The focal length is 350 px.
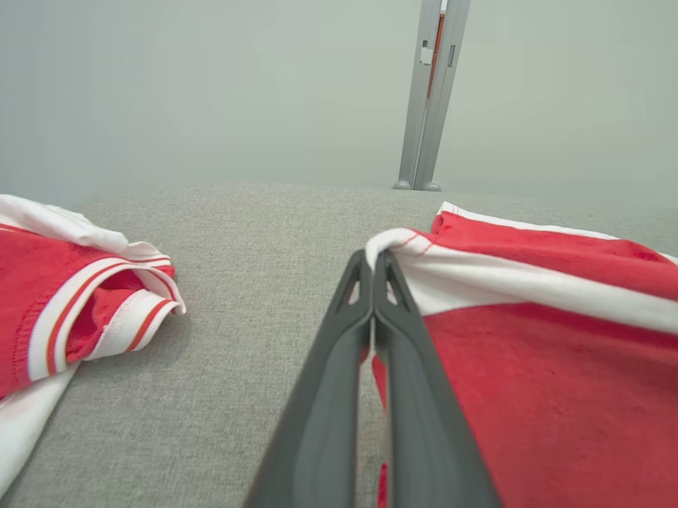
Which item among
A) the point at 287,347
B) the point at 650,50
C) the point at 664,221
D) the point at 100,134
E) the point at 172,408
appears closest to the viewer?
the point at 172,408

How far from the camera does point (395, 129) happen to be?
65.5 centimetres

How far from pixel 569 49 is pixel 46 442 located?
803 millimetres

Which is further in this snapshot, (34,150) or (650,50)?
(34,150)

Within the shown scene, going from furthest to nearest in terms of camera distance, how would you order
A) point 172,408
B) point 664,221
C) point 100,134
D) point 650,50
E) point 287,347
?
point 100,134 → point 650,50 → point 664,221 → point 287,347 → point 172,408

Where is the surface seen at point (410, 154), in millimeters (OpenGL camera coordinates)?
(146, 204, -685)

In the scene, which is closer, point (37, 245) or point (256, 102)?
point (37, 245)

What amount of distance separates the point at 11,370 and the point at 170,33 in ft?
1.968

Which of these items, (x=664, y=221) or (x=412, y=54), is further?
(x=412, y=54)

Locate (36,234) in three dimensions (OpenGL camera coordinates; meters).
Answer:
(-0.176, 0.011, -0.205)

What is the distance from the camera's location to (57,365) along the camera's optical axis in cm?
18.5

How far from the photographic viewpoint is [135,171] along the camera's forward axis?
0.731 metres

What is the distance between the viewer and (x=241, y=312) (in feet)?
0.778

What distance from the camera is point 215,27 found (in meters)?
0.566

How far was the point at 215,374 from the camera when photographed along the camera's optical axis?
0.662 ft

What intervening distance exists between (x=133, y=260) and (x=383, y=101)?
53.1 cm

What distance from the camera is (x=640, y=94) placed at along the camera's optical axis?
0.587 metres

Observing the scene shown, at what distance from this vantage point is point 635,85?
0.578m

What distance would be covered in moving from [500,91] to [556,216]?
358 millimetres

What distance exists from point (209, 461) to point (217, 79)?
0.627 metres

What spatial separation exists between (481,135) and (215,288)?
60.1 centimetres

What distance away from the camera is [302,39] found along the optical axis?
1.871 ft

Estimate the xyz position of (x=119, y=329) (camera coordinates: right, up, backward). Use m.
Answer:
(-0.113, -0.039, -0.183)
